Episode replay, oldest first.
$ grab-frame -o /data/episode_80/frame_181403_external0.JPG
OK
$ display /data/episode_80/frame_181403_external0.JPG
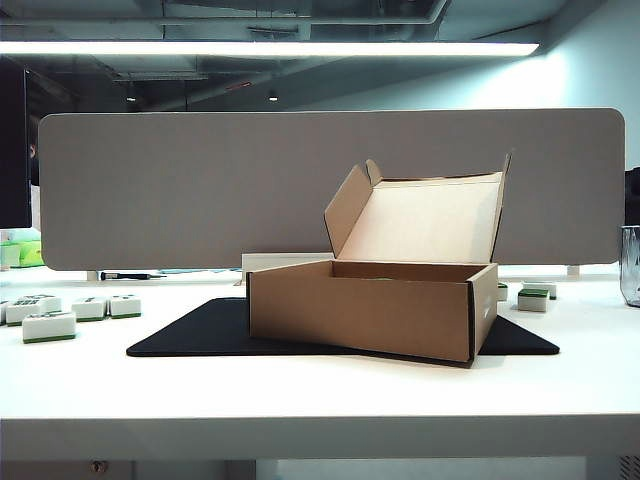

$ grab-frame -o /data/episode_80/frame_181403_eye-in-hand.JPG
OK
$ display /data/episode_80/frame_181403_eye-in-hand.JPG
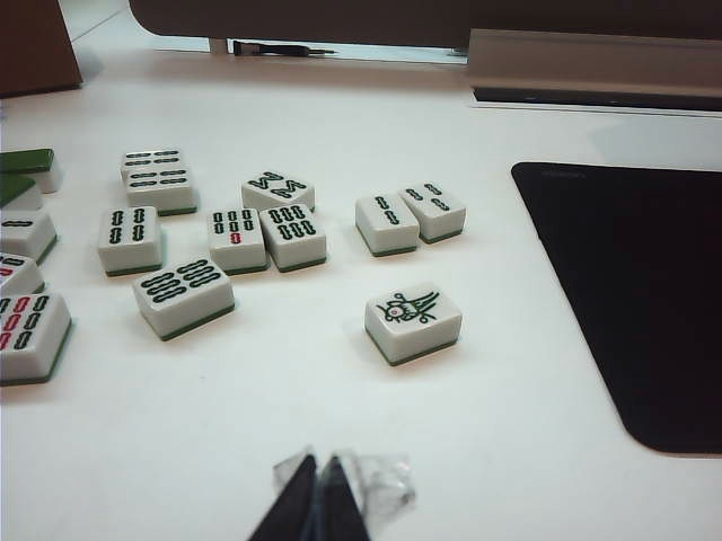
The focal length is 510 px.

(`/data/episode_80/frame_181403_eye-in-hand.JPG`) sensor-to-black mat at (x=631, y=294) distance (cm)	32
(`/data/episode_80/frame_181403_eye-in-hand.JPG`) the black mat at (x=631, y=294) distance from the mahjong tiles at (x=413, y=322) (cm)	15
